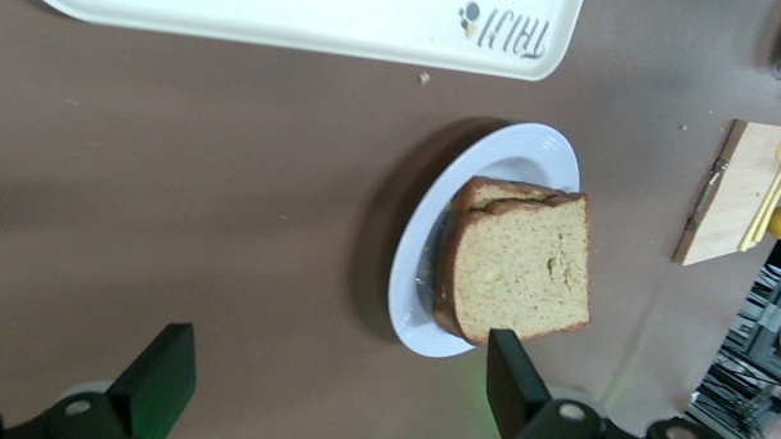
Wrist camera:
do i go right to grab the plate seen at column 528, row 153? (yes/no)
yes
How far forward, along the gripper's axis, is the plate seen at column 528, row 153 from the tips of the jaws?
~25 centimetres
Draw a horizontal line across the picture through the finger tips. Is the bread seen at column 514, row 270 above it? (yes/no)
yes
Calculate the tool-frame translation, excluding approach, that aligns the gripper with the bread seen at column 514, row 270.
right 12 centimetres; down 4 centimetres
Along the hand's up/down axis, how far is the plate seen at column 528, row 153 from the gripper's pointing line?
up 5 centimetres
